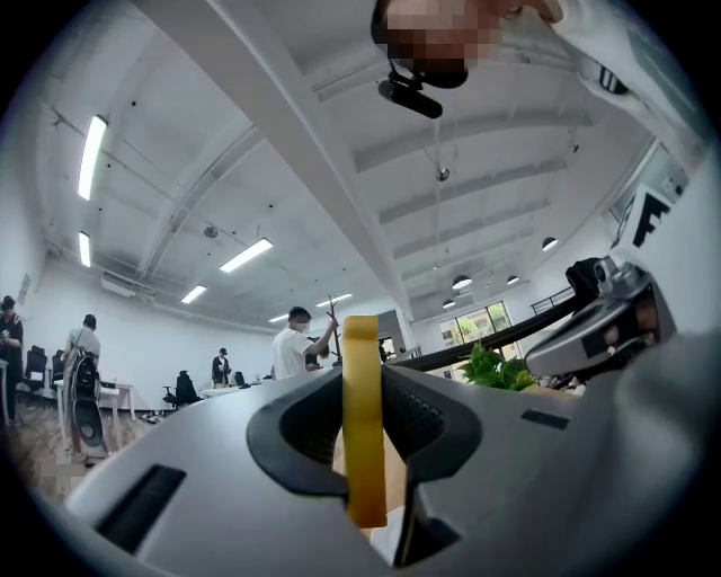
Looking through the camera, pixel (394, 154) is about 215.7 cm away.
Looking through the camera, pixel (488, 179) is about 298.4 cm away.
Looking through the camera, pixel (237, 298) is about 513.0 cm away.
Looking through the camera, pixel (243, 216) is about 262.4 cm away.
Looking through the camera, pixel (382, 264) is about 224.9 cm away.
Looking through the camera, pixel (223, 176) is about 168.8 cm away.
